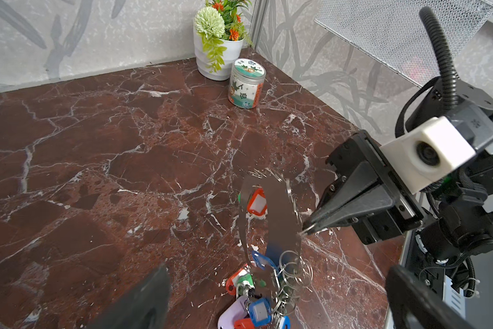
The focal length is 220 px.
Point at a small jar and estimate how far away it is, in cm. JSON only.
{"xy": [248, 74], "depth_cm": 52.0}
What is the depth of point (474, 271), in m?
0.474
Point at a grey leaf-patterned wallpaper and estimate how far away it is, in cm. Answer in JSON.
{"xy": [74, 17], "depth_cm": 43.4}
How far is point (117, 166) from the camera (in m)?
0.364
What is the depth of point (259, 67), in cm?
56.2
